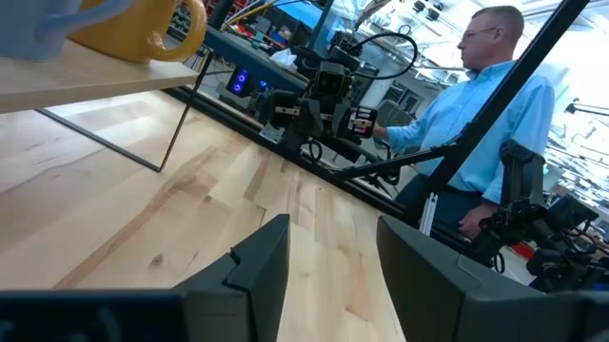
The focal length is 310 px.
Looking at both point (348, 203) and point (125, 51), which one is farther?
point (348, 203)

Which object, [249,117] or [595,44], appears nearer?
[249,117]

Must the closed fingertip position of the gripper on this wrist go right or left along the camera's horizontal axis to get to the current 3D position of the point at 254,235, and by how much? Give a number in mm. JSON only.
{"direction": "left", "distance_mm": 25}

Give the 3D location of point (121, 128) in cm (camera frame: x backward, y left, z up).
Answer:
(-48.6, 29.6, 7.2)

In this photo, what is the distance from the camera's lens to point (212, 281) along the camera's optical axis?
0.200 ft

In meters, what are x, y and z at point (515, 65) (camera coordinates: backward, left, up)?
(-0.722, -0.493, 0.259)

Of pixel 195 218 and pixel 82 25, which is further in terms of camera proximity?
pixel 195 218

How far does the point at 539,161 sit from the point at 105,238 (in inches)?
38.30

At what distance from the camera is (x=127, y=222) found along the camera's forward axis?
315 mm

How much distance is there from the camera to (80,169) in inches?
13.56

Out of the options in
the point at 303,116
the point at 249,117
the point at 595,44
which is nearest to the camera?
the point at 303,116

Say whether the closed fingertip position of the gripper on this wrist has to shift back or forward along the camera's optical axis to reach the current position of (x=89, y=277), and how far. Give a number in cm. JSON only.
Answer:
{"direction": "forward", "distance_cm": 13.7}

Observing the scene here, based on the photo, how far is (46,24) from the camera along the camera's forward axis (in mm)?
178

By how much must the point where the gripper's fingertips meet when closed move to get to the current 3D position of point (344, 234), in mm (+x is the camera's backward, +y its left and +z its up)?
(-515, -66, -103)

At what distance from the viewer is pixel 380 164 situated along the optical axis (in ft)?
2.83

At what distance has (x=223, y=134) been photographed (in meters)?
0.74

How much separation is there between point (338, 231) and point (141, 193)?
1.226 feet

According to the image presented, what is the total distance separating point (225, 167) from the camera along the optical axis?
23.12 inches

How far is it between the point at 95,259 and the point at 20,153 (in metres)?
0.16

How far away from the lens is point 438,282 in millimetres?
66

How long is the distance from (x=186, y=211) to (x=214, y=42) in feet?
3.58

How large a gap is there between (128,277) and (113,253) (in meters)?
0.03

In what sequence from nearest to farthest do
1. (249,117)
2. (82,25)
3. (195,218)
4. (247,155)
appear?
(82,25)
(195,218)
(247,155)
(249,117)

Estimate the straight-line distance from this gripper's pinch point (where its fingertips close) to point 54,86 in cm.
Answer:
18.6

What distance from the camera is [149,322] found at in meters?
0.04

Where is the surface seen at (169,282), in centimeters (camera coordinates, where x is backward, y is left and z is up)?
(-28.6, 12.8, -10.2)

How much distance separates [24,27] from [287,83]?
108.2 centimetres
